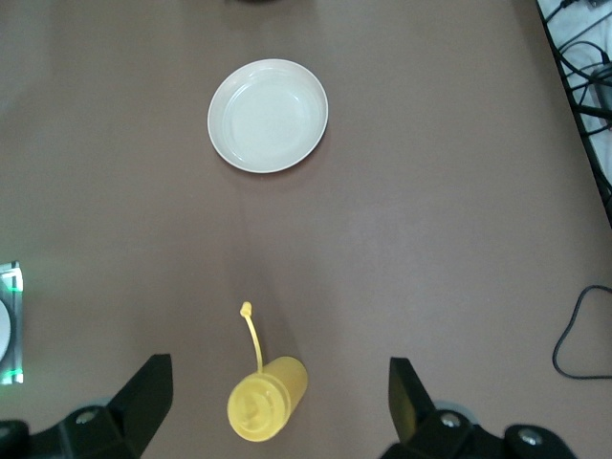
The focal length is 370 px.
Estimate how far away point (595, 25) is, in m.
0.562
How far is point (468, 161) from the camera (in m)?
0.560
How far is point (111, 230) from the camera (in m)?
0.619
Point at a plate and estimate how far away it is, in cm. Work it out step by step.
Position in the image: (269, 107)
Edges: (208, 116), (327, 116)
Size in the image = 327 - 208 = 119 px
Physical size ≈ 19.7 cm
Distance from the camera = focal length · physical size / size in the image = 370 · 19.7 / 119 = 61.3 cm
